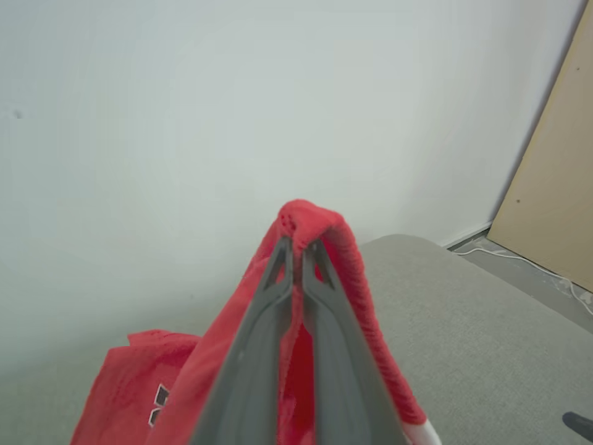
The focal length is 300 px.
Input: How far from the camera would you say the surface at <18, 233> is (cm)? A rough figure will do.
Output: 35 centimeters
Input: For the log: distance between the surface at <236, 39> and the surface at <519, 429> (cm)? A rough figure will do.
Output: 57 centimeters
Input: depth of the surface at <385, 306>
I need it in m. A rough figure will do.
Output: 0.45 meters
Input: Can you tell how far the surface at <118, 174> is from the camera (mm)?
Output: 384 millimeters
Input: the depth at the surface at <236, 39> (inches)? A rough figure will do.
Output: 16 inches
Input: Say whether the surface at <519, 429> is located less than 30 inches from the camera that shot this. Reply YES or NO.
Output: YES
